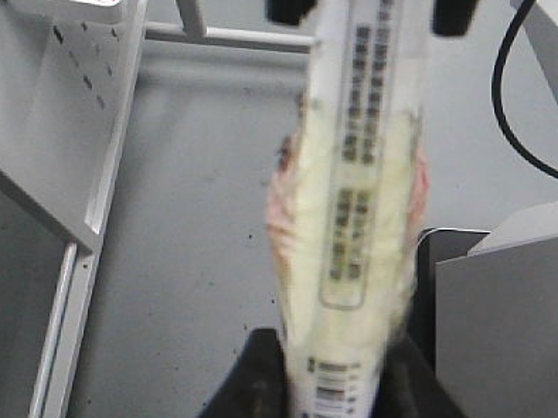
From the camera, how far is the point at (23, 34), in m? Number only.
0.53
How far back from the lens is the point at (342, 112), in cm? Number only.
8
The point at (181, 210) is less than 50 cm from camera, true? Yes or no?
no
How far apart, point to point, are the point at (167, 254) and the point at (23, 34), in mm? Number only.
633
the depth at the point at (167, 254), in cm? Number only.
113
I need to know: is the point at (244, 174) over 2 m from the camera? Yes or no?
no
